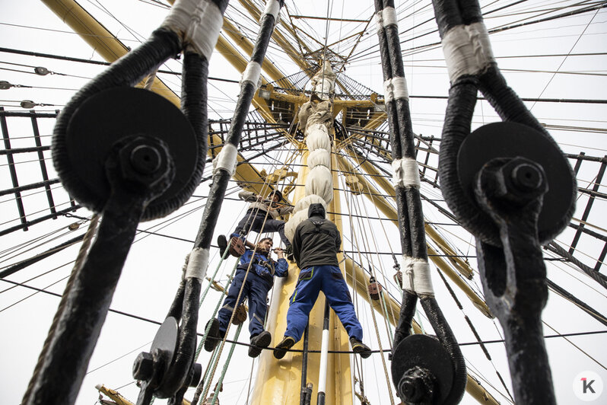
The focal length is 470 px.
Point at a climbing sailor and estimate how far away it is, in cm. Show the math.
Location: (319, 279)
Opposite edges: (313, 204), (354, 352)
Apparent size = sqrt((354 - 313)**2 + (352 - 204)**2) = 154 px
Real size ~ 160.0 cm
Depth = focal length * real size / apparent size = 470 * 160.0 / 154 = 488.3 cm
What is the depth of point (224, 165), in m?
2.495
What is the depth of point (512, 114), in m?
1.874
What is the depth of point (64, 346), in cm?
149.2
